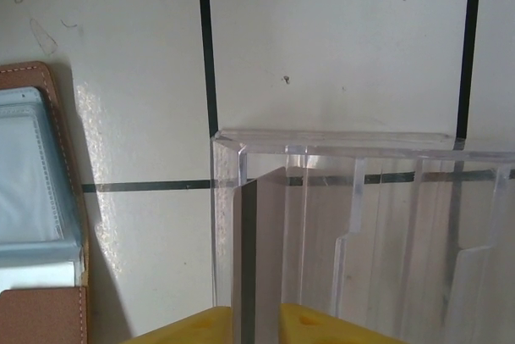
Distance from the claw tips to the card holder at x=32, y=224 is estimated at 11cm.
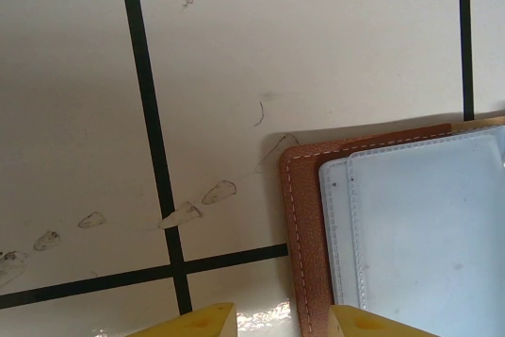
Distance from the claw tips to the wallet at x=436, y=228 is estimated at 6cm.
